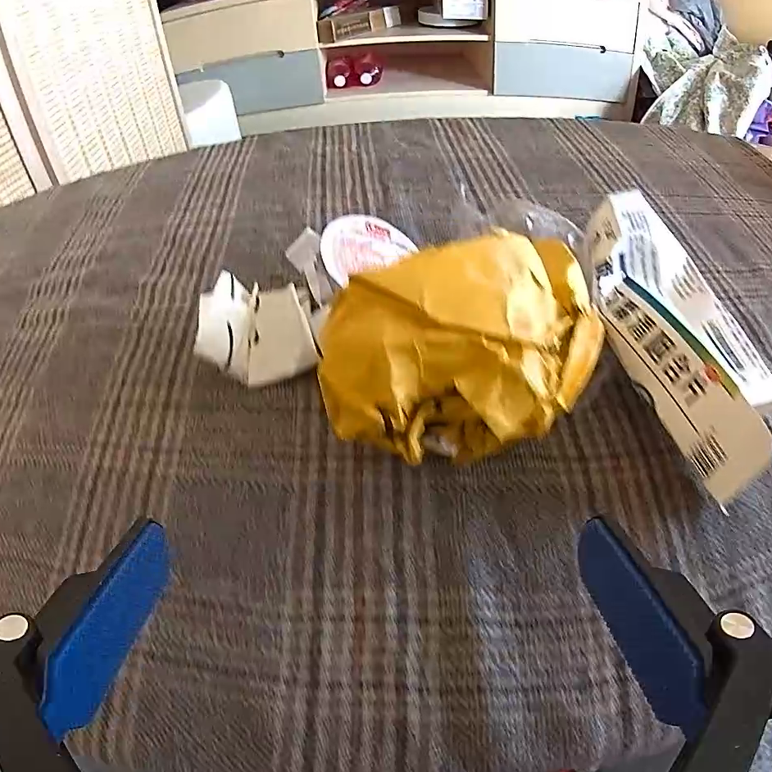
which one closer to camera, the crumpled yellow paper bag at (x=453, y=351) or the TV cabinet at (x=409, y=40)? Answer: The crumpled yellow paper bag.
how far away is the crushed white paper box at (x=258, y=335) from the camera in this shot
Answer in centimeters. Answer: 27.2 cm.
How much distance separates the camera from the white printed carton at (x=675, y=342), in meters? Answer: 0.200 m.
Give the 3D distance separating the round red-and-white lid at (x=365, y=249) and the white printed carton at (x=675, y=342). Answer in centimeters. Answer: 17.3 cm.
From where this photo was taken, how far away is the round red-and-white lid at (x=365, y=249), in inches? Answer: 11.1 in.
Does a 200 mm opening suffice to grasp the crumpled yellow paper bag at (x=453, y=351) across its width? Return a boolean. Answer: True
